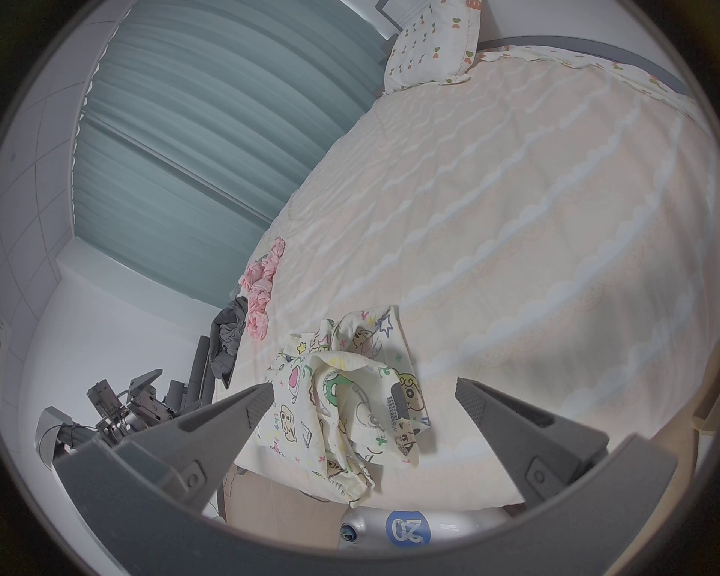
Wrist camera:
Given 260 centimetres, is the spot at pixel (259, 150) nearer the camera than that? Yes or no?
yes
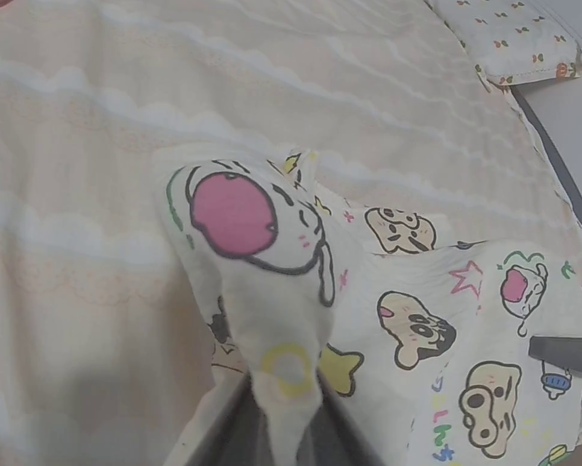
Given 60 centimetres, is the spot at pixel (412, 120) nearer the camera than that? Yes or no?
yes
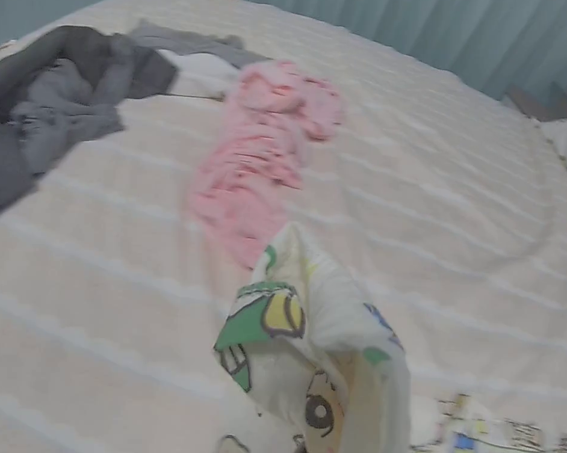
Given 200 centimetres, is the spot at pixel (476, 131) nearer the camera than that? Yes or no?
yes
